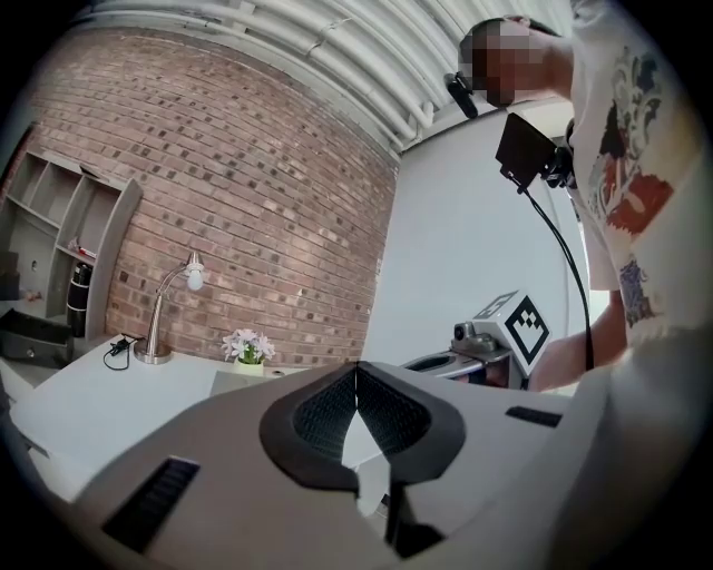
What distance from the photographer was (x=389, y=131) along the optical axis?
1.085m

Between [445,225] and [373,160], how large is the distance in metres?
0.791

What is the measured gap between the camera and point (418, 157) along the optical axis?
4.206 feet

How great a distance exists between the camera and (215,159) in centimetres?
54.9

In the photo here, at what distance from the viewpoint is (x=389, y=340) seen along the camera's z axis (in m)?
1.003

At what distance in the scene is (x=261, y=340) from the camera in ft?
1.847

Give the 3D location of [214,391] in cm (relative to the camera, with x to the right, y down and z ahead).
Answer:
(-38.6, 30.6, 33.7)

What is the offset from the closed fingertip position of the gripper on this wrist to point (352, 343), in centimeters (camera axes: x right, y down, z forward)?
(-1.7, 35.2, 94.9)

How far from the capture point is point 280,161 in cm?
75.1

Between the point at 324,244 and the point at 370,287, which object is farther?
the point at 370,287

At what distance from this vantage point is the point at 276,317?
76.7cm

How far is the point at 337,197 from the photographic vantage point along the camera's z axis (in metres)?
0.981

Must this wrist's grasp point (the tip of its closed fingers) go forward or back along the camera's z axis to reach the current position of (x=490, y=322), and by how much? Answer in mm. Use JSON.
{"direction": "forward", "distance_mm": 24}

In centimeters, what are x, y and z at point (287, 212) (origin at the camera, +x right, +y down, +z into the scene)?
(-33.7, -35.7, 79.6)

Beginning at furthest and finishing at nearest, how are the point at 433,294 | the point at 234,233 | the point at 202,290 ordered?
1. the point at 433,294
2. the point at 234,233
3. the point at 202,290

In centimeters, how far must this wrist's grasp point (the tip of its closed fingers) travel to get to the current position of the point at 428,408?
6.3

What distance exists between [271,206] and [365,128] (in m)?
1.150

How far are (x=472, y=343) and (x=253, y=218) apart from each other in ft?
2.889

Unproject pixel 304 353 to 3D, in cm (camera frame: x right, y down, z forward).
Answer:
(-26.6, 39.1, 85.2)

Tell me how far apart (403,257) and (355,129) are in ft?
3.642

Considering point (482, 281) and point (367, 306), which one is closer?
point (482, 281)

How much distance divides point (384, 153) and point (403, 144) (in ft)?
0.628

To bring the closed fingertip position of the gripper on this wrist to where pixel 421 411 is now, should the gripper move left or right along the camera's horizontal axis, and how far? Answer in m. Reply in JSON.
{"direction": "right", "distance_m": 0.018}

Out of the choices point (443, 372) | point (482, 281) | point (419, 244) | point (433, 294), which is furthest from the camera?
point (419, 244)

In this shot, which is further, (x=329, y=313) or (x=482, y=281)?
(x=329, y=313)

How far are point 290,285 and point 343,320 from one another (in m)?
0.392

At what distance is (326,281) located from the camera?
0.945 meters
